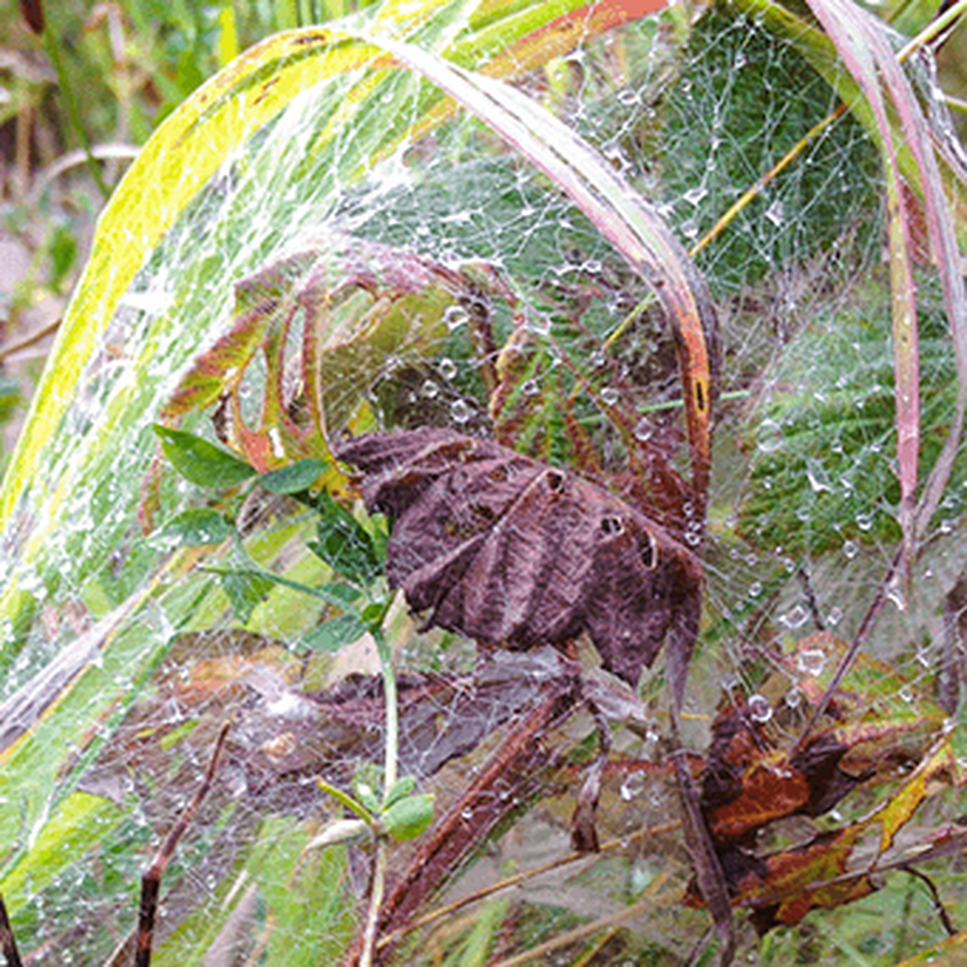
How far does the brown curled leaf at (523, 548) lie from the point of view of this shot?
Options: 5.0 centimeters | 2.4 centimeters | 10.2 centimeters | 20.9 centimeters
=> 20.9 centimeters
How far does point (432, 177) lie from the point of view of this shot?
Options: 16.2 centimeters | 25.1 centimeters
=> 25.1 centimeters
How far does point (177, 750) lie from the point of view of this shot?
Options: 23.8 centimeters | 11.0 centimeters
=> 23.8 centimeters
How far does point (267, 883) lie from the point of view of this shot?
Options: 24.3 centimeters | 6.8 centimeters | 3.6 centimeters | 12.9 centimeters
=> 24.3 centimeters
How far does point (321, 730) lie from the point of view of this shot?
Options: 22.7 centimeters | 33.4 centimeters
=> 22.7 centimeters
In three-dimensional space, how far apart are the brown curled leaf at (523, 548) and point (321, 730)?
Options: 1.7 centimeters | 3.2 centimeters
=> 3.2 centimeters
